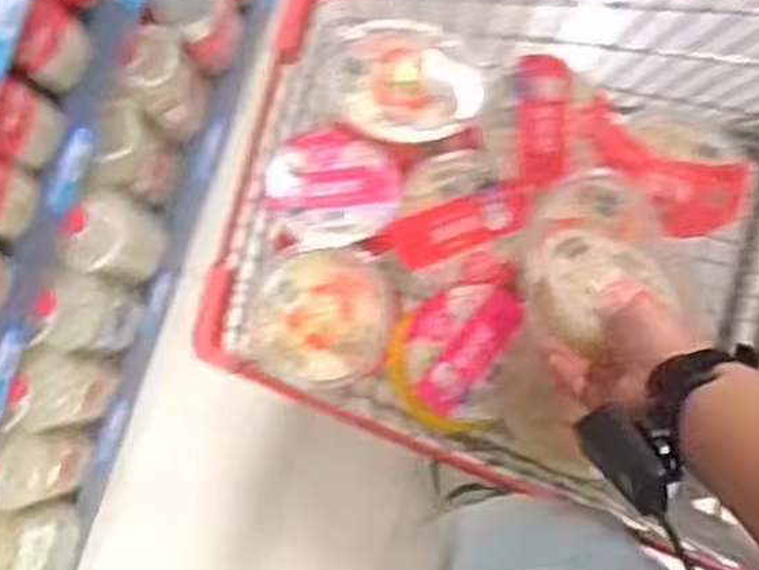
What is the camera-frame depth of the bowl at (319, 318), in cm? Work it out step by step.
Edges: (245, 319), (395, 319)
Real size across the line of sight ≈ 13.4 cm
Apparent size = 395 - 245 = 150 px
Focal length ≈ 940 px
Distance = focal length × real size / apparent size = 940 × 13.4 / 150 = 84.0 cm
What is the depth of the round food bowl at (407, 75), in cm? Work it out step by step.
Edges: (327, 82), (486, 82)
Real size across the line of sight ≈ 15.0 cm
Apparent size = 486 - 327 = 159 px
Distance = focal length × real size / apparent size = 940 × 15.0 / 159 = 88.7 cm
